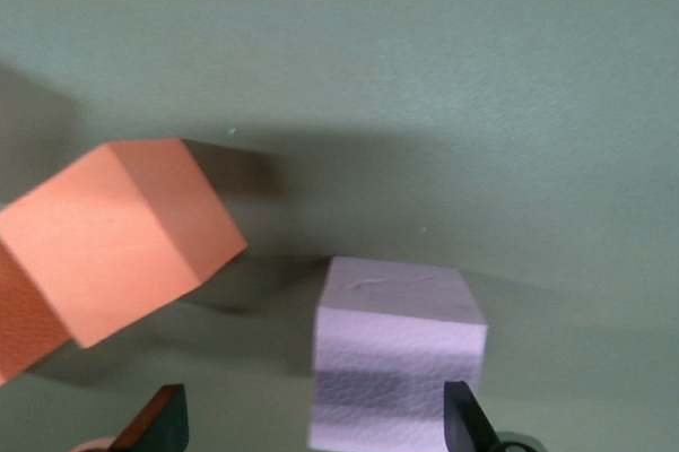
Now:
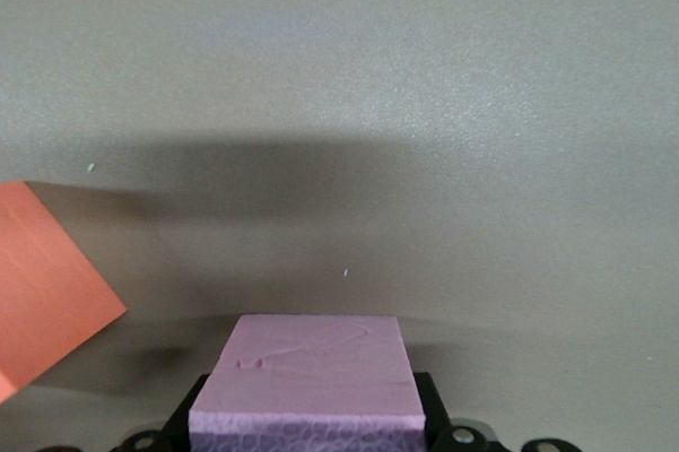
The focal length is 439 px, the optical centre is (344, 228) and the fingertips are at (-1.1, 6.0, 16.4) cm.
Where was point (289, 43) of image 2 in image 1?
[398, 43]
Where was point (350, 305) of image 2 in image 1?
[421, 257]
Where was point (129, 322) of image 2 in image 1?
[247, 255]
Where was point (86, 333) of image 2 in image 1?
[227, 256]
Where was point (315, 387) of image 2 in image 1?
[404, 302]
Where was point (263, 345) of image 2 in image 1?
[358, 275]
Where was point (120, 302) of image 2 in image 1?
[244, 238]
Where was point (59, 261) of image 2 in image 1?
[207, 201]
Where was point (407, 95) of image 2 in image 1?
[488, 90]
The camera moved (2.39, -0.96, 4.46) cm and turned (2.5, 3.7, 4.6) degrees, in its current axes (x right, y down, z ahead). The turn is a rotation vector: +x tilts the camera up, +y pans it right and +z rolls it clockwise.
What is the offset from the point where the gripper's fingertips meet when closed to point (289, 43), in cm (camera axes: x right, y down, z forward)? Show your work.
In image 1: (398, 43)
Lens distortion: small
Without the rotation = (398, 43) rotated by (-2.5, -3.7, -4.6) degrees = (355, 63)
Shift in x = 355 - 289 = 66 px
Pixels from centre = 355 - 344 = 11 px
Depth = (focal length × move right - pixels from centre × move ahead) / shift = (439 × 2.39 - 11 × 4.46) / 66 = (1049.21 - 49.06) / 66 = 1000.15 / 66 = 15.2 cm
Right of the camera = (x - centre x) × depth / focal length = (289 - 344) × 15.2 / 439 = -1.9 cm
Down from the camera = (y - centre y) × depth / focal length = (43 - 228) × 15.2 / 439 = -6.4 cm
From the fingertips = (right, down, depth) - fingertips = (-1.9, -6.4, 15.2) - (-1.1, 6.0, 16.4) = (-0.8, -12.4, -1.2) cm
Between the fingers? no
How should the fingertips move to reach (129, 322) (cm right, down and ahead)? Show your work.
In image 1: (247, 255)
Lens distortion: small
Without the rotation = (247, 255) rotated by (-2.5, -3.7, -4.6) degrees = (220, 284)
Shift in x = 220 - 129 = 91 px
Pixels from centre = 220 - 344 = -124 px
Depth = (focal length × move right - pixels from centre × move ahead) / shift = (439 × 2.39 - (-124) × 4.46) / 91 = (1049.21 - (-553.04)) / 91 = 1602.25 / 91 = 17.6 cm
Right of the camera = (x - centre x) × depth / focal length = (129 - 344) × 17.6 / 439 = -8.6 cm
Down from the camera = (y - centre y) × depth / focal length = (322 - 228) × 17.6 / 439 = 3.8 cm
From the fingertips = (right, down, depth) - fingertips = (-8.6, 3.8, 17.6) - (-1.1, 6.0, 16.4) = (-7.5, -2.2, 1.2) cm
Between the fingers? no
